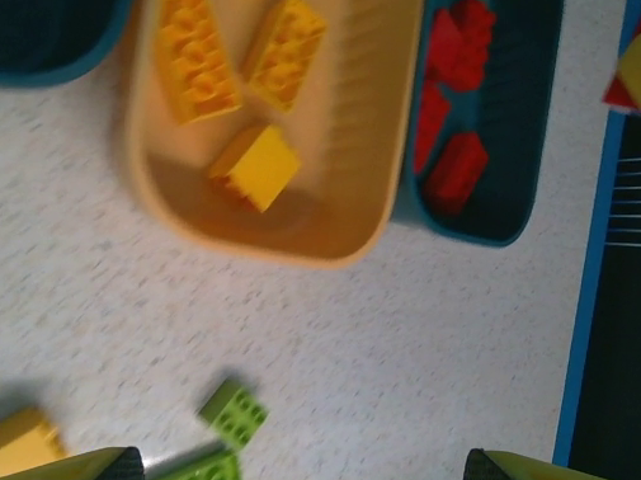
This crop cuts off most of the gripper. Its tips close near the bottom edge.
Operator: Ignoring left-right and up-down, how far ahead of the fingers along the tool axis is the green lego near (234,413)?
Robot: 17.5 centimetres
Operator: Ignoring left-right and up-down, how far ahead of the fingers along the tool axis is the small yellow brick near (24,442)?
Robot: 10.3 centimetres
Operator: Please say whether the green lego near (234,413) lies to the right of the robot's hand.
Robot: no
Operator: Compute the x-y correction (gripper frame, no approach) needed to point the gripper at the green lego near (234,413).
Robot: 4.4 centimetres left, 13.6 centimetres down
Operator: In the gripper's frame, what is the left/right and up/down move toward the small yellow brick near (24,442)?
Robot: 13.1 centimetres left, 9.4 centimetres down
